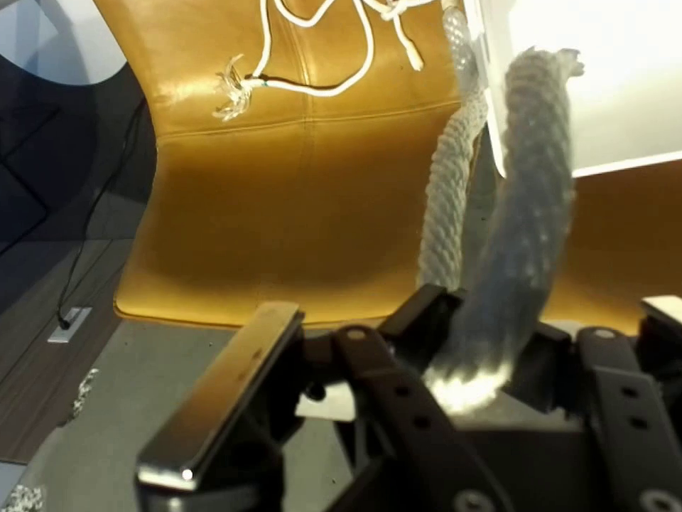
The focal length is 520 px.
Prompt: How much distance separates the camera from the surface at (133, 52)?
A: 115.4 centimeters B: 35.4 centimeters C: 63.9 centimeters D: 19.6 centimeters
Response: C: 63.9 centimeters

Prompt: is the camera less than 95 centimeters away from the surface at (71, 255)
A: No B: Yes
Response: A: No

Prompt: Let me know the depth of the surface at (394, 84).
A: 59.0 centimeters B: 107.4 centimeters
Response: A: 59.0 centimeters

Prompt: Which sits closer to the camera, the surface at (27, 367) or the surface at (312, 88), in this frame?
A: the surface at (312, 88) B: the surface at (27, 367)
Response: A: the surface at (312, 88)

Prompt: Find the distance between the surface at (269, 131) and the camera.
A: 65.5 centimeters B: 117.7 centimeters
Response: A: 65.5 centimeters

